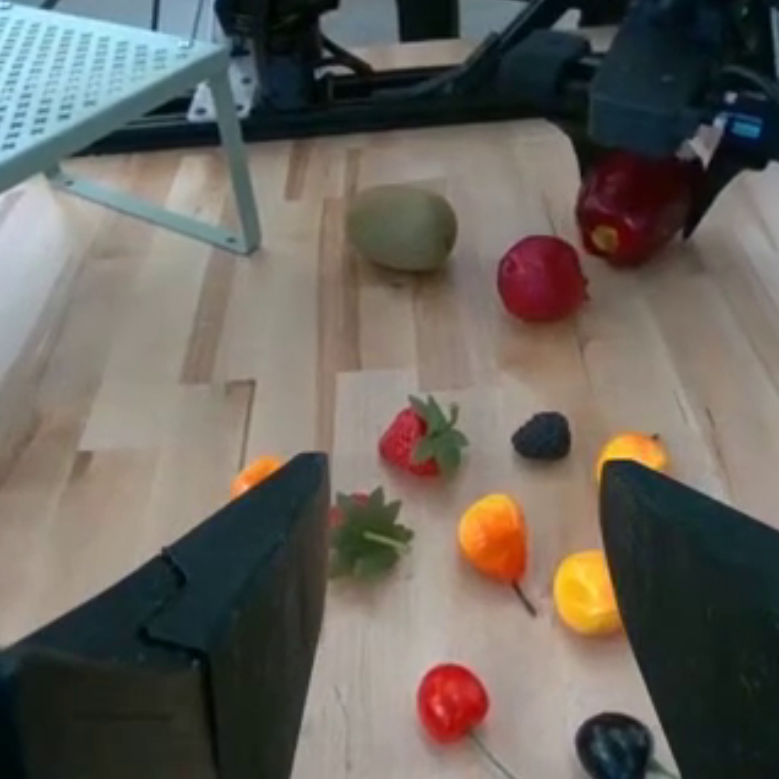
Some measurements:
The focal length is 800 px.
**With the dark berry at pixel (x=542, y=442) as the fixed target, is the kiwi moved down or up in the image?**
Down

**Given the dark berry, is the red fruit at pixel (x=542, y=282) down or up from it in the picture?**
Up

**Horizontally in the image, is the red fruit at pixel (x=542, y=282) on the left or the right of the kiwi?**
Right

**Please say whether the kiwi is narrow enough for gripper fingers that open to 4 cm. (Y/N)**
N

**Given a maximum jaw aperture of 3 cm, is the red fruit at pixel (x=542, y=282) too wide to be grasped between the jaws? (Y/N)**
Y

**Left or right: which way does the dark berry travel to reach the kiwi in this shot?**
Left

